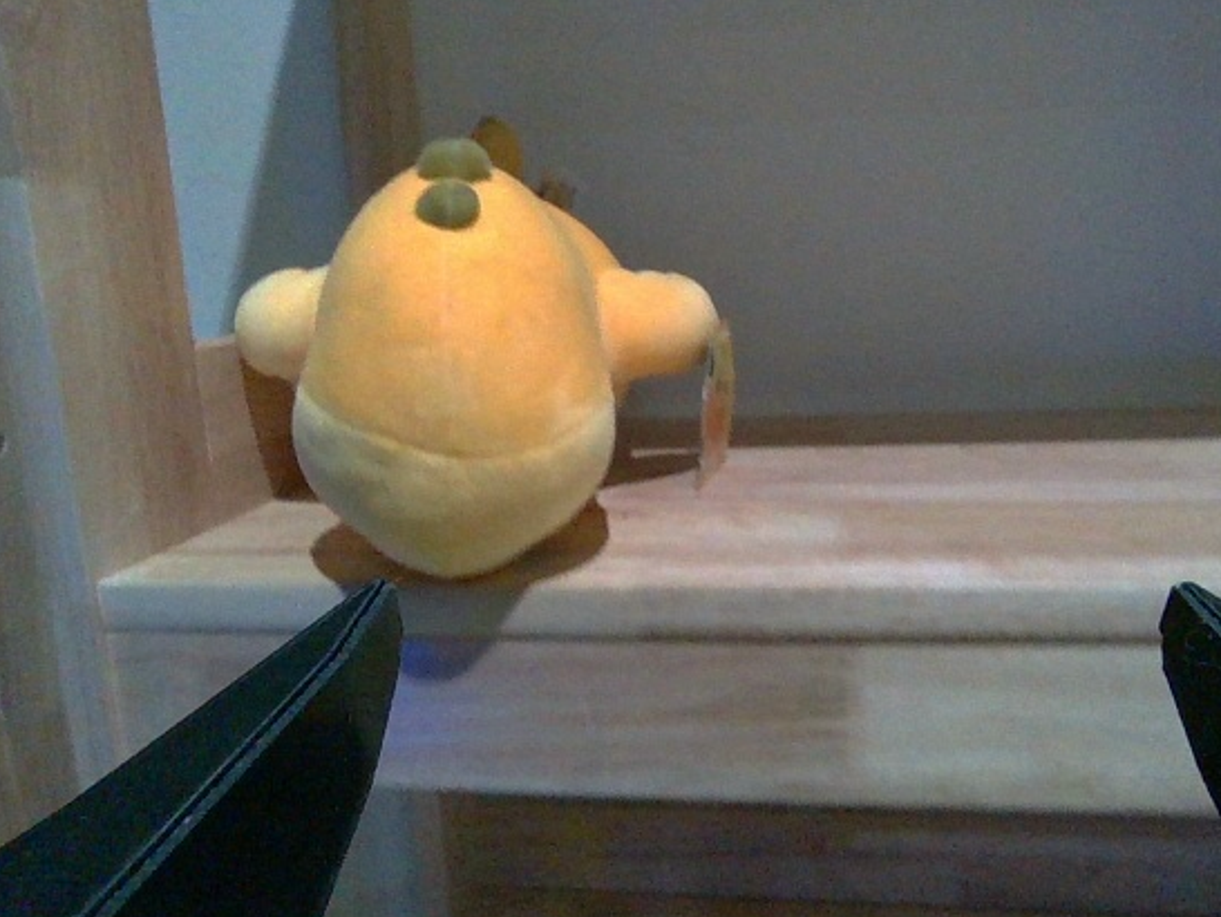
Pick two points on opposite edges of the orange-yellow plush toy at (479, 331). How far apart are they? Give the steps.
Actual size: about 11.6 cm
Edge pixels: (399, 174), (573, 515)
Size in the image = sqrt((573 - 399)^2 + (515 - 174)^2) = 383 px
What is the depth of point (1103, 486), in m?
0.35
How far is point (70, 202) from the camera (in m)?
0.28
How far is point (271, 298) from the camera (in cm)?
34.7
